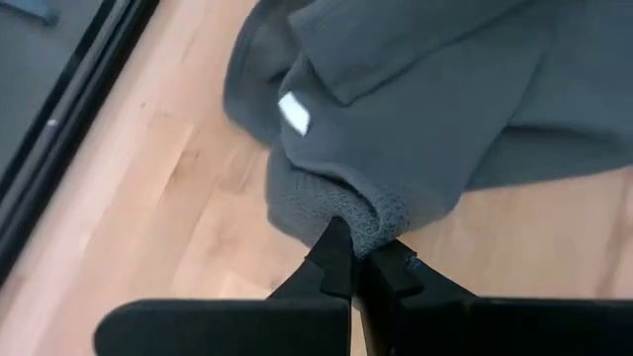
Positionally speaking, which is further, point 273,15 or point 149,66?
point 149,66

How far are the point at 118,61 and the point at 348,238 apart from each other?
1.206 ft

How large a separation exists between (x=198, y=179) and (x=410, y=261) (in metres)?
0.269

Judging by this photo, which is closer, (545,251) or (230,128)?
(545,251)

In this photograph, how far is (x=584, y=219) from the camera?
0.834ft

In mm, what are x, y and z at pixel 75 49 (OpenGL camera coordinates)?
(-263, 142, -342)

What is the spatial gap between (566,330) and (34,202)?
0.414 meters

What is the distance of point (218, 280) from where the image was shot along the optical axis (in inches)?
11.08

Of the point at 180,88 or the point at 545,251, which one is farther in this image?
the point at 180,88

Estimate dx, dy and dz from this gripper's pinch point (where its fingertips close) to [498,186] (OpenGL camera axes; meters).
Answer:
(0.139, 0.015, -0.155)

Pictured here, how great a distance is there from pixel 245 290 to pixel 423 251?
0.155 m

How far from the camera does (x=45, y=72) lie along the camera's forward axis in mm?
345

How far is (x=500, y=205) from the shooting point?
0.868 ft

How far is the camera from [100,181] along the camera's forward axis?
0.317 meters

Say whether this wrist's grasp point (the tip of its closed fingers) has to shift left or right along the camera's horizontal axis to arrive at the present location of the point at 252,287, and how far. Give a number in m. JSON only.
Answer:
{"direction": "left", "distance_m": 0.068}

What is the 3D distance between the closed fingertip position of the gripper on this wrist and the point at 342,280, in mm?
45

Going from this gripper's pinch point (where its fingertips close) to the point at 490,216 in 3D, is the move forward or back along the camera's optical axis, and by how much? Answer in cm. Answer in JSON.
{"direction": "forward", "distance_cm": 15.4}

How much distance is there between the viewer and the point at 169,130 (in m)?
0.319

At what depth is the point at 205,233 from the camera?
0.292m

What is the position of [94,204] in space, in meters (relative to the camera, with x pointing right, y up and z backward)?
(-0.221, -0.023, -0.313)

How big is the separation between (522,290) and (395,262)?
237 millimetres

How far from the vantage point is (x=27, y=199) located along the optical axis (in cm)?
30.9

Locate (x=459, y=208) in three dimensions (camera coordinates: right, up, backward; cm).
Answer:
(11.8, -2.3, -26.8)

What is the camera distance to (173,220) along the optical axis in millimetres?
299

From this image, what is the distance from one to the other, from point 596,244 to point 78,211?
0.461m
